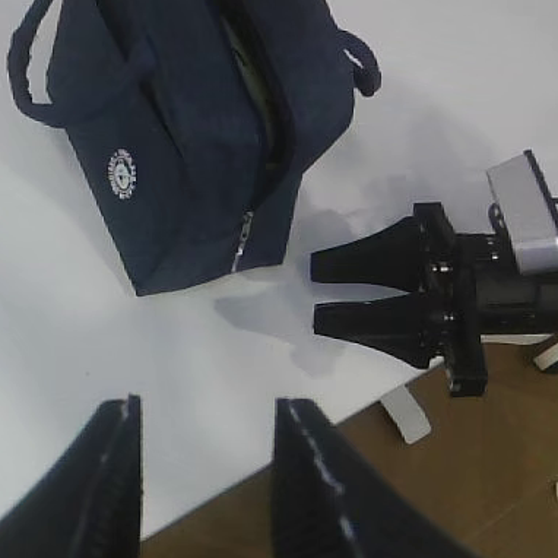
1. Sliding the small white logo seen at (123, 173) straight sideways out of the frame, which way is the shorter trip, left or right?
Left
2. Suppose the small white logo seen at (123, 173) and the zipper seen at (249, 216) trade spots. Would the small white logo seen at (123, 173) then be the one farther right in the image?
Yes
